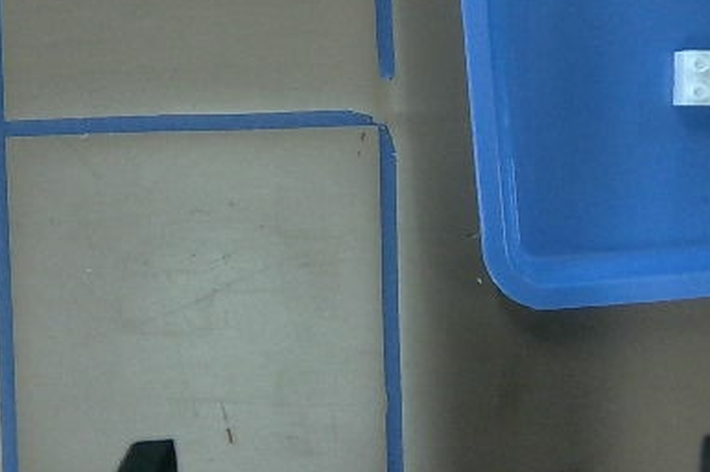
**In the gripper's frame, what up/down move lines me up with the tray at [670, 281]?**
down: 2.3 inches

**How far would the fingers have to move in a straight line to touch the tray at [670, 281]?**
14.4 inches

